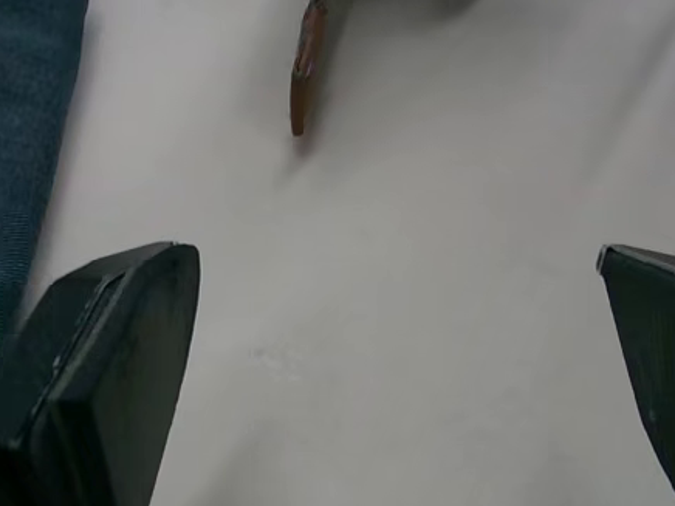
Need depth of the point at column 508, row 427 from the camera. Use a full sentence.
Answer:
The range from the camera to the point at column 508, row 427 is 148 mm.
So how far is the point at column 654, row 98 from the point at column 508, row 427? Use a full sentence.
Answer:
The actual distance between the point at column 654, row 98 and the point at column 508, row 427 is close to 147 mm.
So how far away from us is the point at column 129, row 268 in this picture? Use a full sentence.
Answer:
The distance from the camera to the point at column 129, row 268 is 76 mm.
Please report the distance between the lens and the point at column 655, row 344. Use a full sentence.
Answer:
The z-distance from the camera to the point at column 655, row 344 is 83 mm.
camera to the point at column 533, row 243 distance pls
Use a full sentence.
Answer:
The range from the camera to the point at column 533, row 243 is 183 mm.
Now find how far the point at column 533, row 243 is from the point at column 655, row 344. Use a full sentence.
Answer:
The point at column 655, row 344 and the point at column 533, row 243 sit about 102 mm from each other.
